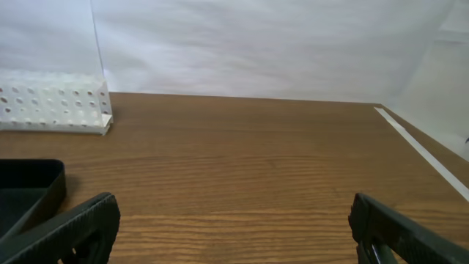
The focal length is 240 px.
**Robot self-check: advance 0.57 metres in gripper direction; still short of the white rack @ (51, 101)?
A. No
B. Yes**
A. No

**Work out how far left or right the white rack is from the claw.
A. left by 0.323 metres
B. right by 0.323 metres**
A. left by 0.323 metres

